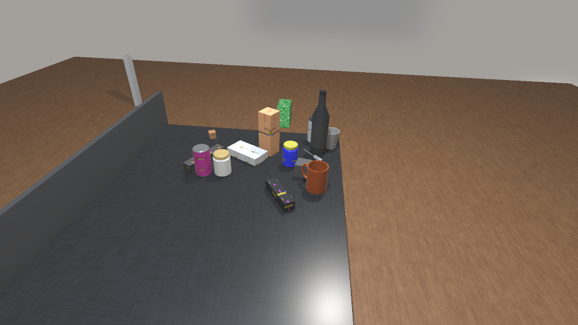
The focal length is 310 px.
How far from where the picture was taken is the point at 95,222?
1.05 m

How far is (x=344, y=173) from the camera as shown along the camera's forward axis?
288.1cm

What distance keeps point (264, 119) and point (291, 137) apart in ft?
0.93

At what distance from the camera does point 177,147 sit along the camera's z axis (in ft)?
4.88

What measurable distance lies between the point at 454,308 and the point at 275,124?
1.45 m

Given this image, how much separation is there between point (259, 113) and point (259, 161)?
0.21 m

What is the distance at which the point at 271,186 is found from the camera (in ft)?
3.89

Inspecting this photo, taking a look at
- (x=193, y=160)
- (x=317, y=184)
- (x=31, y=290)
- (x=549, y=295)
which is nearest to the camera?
(x=31, y=290)

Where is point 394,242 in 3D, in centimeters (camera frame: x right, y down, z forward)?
(73.1, 55.2, 217.5)

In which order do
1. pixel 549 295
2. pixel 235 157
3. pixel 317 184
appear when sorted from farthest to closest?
pixel 549 295 > pixel 235 157 > pixel 317 184

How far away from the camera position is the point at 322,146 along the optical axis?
4.689 feet

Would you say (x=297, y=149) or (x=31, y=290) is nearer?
(x=31, y=290)

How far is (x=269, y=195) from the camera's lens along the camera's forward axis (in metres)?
1.20

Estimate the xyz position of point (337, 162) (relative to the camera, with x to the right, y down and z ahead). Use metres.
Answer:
(0.219, -0.001, 1.413)

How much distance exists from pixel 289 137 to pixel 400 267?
113.0 cm

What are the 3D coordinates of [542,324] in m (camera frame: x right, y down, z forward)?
(1.372, 0.877, 1.695)

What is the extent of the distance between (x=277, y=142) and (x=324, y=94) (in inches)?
11.99

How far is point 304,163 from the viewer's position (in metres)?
1.29

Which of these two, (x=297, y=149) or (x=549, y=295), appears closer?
(x=297, y=149)

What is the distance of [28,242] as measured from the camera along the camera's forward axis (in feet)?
2.94

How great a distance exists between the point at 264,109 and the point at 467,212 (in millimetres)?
1959

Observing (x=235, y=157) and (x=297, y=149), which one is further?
(x=235, y=157)

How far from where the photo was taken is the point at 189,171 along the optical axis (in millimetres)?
1309
